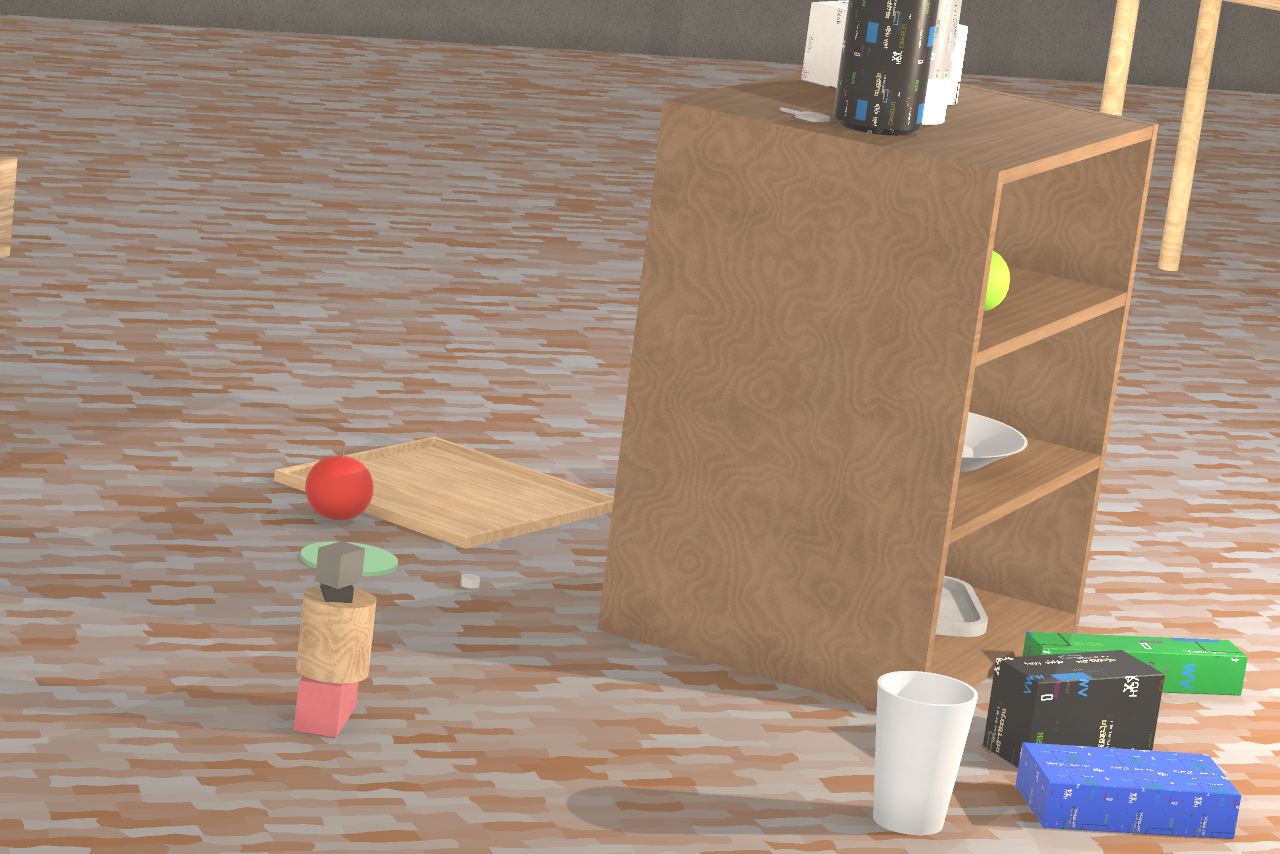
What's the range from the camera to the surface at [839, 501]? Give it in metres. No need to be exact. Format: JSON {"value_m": 3.2}
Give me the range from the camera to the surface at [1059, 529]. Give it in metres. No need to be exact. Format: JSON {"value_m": 3.5}
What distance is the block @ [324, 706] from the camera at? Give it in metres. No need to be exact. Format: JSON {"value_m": 2.9}
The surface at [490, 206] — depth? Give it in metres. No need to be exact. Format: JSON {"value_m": 5.0}
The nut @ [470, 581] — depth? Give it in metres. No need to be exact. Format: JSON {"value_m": 3.4}
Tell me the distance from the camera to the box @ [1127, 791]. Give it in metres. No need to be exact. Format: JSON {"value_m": 3.0}
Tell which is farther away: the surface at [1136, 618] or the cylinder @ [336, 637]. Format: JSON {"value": "surface at [1136, 618]"}
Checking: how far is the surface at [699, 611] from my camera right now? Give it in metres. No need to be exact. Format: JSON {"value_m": 3.2}
